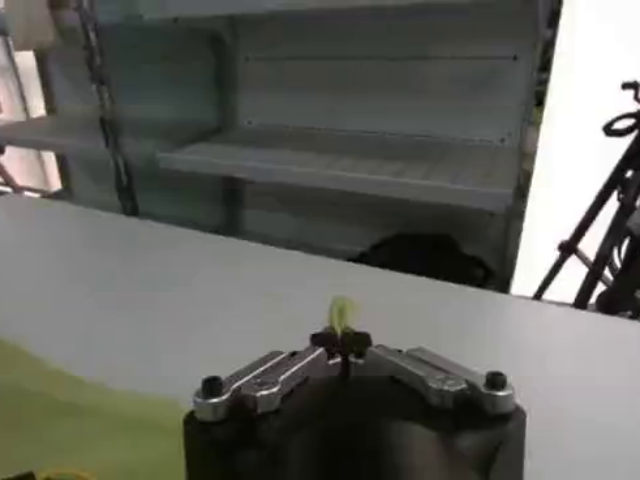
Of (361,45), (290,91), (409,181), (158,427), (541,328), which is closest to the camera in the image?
(158,427)

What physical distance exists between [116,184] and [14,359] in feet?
2.855

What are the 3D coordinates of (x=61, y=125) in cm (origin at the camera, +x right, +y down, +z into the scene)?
(-92.6, -40.8, 156.5)

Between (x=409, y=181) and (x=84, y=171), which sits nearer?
(x=409, y=181)

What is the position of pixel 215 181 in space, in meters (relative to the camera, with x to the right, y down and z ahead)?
(-0.363, -0.202, 1.520)

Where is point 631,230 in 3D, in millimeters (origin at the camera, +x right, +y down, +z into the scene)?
(571, -18, 771)

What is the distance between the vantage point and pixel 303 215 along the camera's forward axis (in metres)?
1.420

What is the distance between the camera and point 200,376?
1.024ft

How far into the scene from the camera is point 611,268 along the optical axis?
84.1cm

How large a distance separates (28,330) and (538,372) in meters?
0.414

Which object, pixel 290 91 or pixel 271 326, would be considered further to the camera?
pixel 290 91

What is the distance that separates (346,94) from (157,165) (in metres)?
0.564

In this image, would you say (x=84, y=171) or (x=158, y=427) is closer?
(x=158, y=427)

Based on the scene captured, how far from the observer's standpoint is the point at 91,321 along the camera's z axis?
0.380m

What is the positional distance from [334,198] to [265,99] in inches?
14.98

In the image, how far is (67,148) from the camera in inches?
52.60

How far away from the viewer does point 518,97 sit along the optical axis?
104.9 centimetres

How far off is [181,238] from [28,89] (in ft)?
7.698

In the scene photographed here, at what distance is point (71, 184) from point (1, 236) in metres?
1.553

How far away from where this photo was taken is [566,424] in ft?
0.856

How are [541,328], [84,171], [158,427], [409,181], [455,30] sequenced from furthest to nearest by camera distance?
1. [84,171]
2. [455,30]
3. [409,181]
4. [541,328]
5. [158,427]

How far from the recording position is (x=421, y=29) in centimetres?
109.0

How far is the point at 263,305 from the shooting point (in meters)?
0.391
